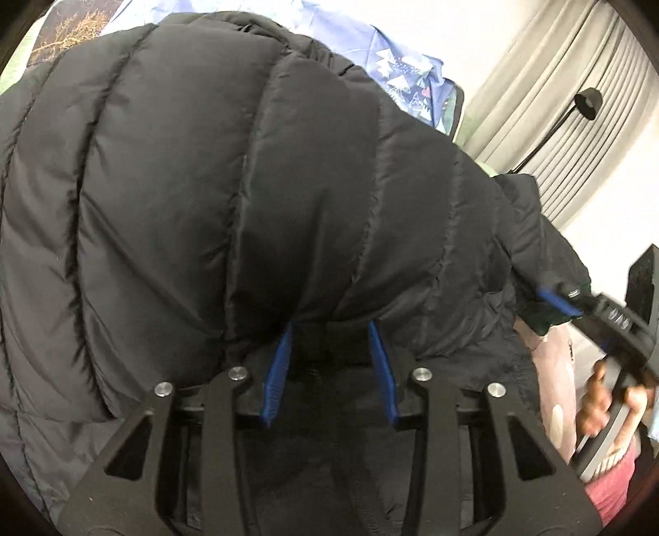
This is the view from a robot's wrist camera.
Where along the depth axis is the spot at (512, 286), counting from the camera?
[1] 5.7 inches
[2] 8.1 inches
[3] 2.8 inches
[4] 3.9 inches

[2]

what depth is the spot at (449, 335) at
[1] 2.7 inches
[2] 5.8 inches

[2]

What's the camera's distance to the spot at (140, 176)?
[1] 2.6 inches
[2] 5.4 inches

[1]

